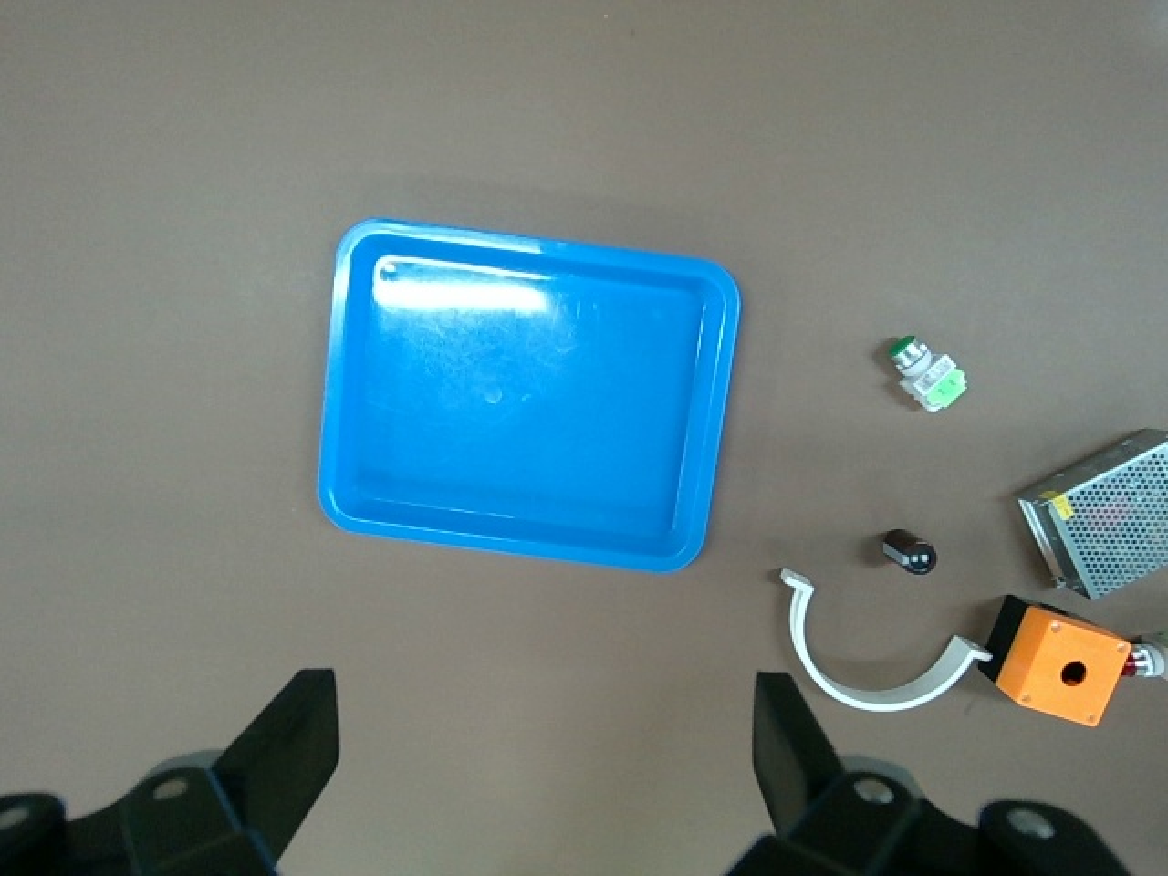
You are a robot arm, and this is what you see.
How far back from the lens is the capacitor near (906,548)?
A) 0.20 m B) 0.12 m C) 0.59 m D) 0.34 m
C) 0.59 m

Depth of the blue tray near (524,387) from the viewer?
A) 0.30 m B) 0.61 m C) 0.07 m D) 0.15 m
B) 0.61 m

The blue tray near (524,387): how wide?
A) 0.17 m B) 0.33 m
B) 0.33 m

